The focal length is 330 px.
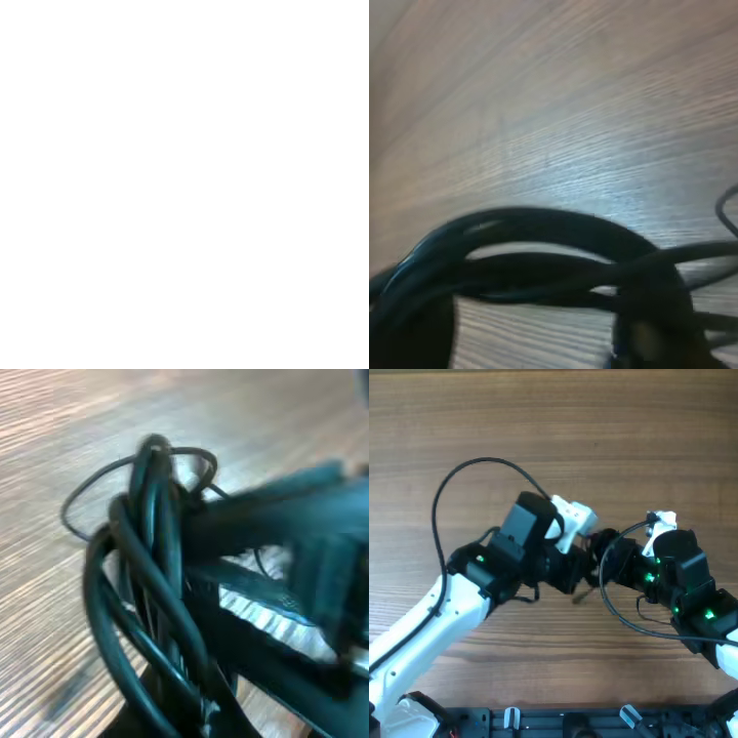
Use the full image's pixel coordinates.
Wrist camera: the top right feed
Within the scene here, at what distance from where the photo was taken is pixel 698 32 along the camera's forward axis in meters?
0.210

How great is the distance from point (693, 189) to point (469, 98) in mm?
288

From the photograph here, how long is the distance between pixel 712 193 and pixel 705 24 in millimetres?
105

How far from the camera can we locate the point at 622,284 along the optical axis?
94 millimetres

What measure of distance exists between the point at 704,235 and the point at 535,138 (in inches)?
6.57

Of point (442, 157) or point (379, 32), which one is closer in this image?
point (442, 157)

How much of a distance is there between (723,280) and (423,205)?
0.372m

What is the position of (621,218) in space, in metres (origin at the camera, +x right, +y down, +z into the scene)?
(0.047, 0.024, 0.230)

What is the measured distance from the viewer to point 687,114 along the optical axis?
20.8 cm

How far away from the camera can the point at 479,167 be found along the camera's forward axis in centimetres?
35.8

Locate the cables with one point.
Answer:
[524, 241]

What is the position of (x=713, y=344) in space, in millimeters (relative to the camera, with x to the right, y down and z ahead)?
(86, 86, 180)

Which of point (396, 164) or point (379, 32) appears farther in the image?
point (379, 32)

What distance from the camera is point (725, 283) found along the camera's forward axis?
0.180 metres

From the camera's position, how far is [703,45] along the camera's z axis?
0.678 ft

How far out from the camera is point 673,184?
20.8cm

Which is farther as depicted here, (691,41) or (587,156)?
(587,156)

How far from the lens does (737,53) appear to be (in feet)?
0.632
